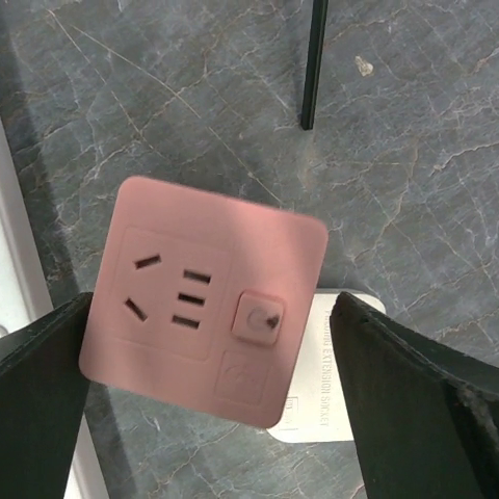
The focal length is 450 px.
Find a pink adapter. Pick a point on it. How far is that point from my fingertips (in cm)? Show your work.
Where the fingertips would meet: at (214, 301), depth: about 15.0 cm
Pink adapter: at (210, 267), depth: about 12.1 cm
Forward = object depth - fingertip depth = 12.1 - 15.0 = -2.9 cm
Right of the fingertips: about -0.1 cm
Down from the fingertips: about -1.2 cm
Straight-line distance = sqrt(forward^2 + right^2 + down^2) = sqrt((-2.9)^2 + (-0.1)^2 + (-1.2)^2) = 3.1 cm
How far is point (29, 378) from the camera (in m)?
0.095
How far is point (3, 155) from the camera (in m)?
0.171
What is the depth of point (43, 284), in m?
0.179
